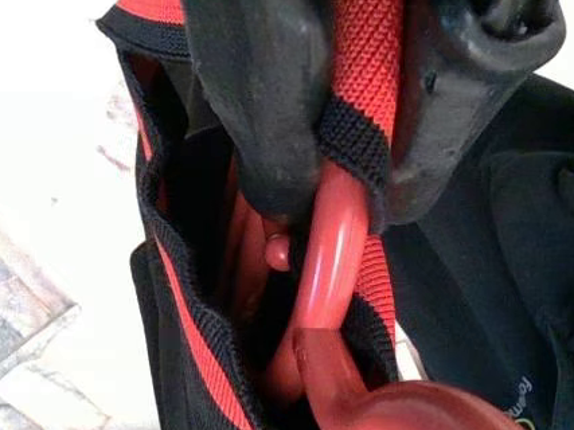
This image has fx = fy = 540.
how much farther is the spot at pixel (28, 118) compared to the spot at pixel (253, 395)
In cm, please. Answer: 75.5 cm.
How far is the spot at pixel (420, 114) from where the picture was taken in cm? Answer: 6.1 cm.
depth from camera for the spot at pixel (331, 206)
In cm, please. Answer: 6.8 cm.
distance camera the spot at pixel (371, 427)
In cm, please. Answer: 6.2 cm.
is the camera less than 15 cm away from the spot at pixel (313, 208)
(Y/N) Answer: Y.
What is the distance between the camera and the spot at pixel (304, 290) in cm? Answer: 7.4 cm.
